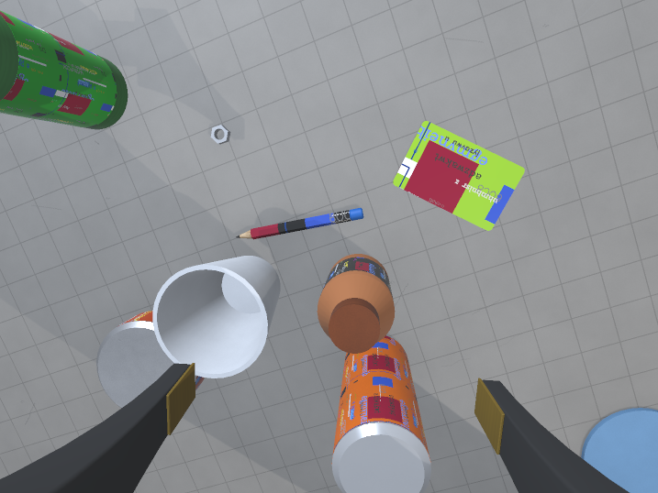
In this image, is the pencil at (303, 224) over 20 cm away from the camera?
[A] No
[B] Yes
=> B
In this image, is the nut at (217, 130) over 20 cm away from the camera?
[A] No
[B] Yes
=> B
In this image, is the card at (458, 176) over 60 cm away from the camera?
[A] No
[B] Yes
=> A
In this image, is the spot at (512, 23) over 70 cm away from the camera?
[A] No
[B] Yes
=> A
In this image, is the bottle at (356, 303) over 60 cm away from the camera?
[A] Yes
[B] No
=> B
